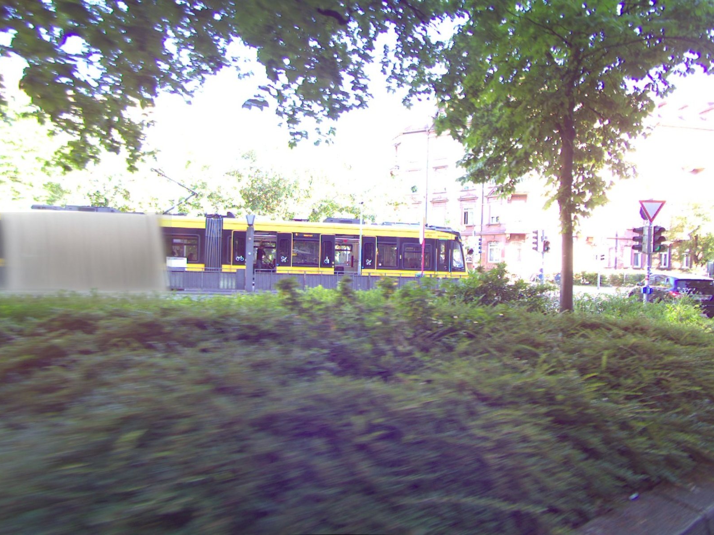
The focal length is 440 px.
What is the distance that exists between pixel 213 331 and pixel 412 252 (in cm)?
2081

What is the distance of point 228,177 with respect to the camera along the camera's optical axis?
3703 centimetres

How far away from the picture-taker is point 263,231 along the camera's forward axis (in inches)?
831

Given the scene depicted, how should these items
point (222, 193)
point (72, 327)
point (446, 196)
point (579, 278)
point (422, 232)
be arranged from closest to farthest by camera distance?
point (72, 327)
point (422, 232)
point (222, 193)
point (579, 278)
point (446, 196)

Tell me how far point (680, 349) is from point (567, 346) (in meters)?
0.94

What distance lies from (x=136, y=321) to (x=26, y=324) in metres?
1.51

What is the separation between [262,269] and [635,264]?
4142cm

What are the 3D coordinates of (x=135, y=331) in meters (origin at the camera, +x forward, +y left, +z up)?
(4.10, 2.10, -0.58)

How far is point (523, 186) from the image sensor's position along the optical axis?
42292 millimetres

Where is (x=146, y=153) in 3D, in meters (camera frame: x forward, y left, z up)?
(8.69, 4.23, 2.20)

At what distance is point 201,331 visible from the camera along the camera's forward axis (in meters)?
4.25

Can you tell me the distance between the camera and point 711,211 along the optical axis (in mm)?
40115

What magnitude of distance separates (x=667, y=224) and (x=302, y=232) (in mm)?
40320

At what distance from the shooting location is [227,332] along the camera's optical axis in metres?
4.64

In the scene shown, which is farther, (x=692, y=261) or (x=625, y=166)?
(x=692, y=261)

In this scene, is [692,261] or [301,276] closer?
[301,276]

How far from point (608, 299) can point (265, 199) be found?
29.5 meters

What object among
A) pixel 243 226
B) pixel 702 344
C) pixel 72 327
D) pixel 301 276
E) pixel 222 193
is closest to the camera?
pixel 702 344

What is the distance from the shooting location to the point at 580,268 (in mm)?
40931

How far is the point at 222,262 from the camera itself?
2031 cm

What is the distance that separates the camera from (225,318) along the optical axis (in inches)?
181

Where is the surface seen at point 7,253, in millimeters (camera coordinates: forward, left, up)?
(16602, 13551, 545)

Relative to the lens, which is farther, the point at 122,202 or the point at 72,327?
the point at 122,202
